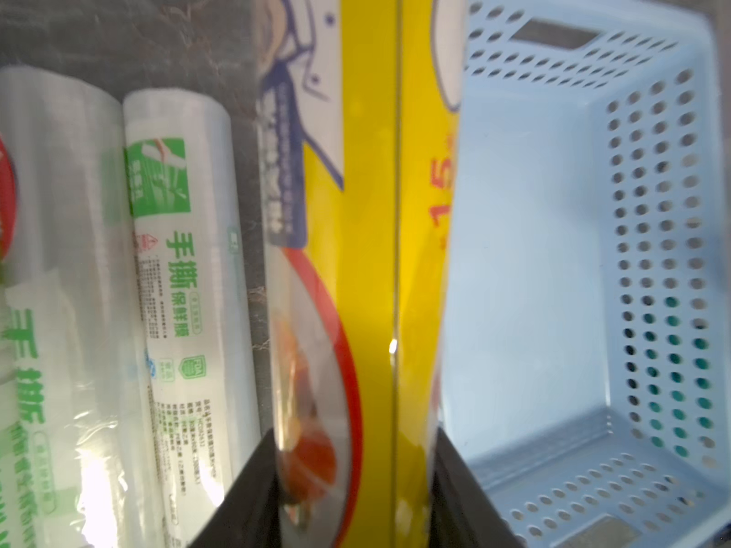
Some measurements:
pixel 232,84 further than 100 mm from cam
yes
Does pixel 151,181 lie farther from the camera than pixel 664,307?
no
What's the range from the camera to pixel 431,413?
The image puts pixel 431,413 at a depth of 67 mm.
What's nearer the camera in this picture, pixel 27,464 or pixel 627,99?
From the camera's viewpoint, the closer of pixel 27,464 and pixel 627,99 is pixel 27,464.
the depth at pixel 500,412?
The z-distance from the camera to pixel 500,412 is 264 mm.
